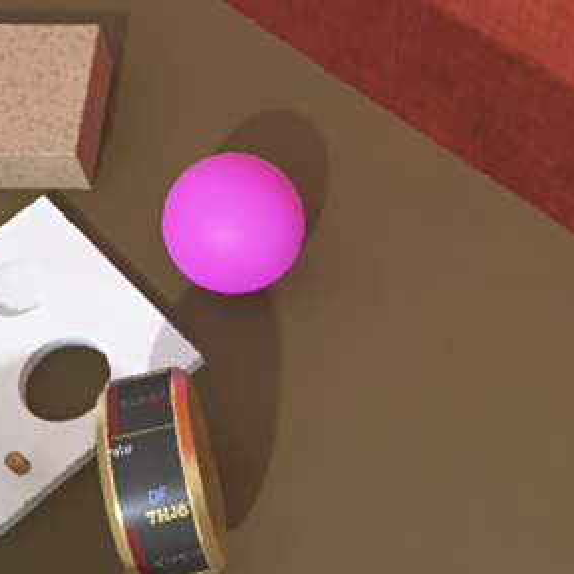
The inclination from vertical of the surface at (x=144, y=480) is 72 deg.
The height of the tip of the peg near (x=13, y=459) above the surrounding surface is 1.2 cm.
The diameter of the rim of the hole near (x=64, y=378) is 4.2 cm.
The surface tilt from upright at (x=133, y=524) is 52 deg.
